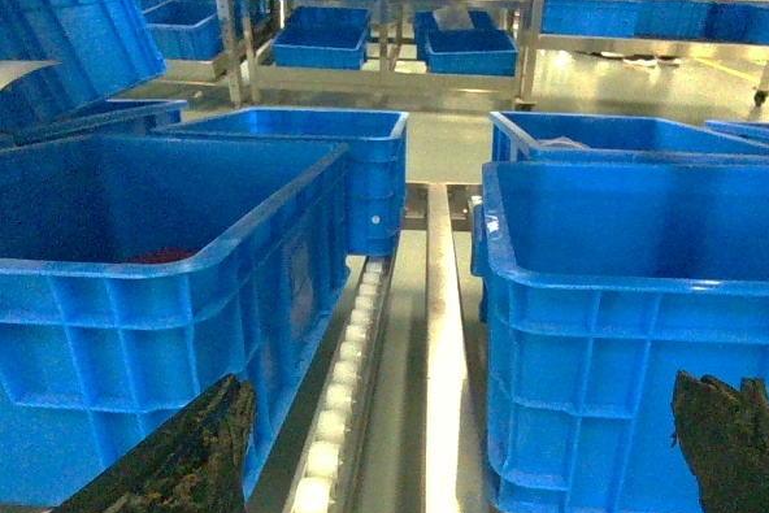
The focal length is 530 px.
How much do the fingers need to go left or right to get in line with the blue crate near 113,342? Use a full sentence. Answer: The side-to-side move that centers the gripper on the blue crate near 113,342 is 157mm to the left.
Determine the axial distance between the fingertips and the blue crate near 113,342. Use a full sentence. Answer: Ignoring sideways offset, the blue crate near 113,342 is ahead of the fingertips along the gripper's pointing direction by 124mm.
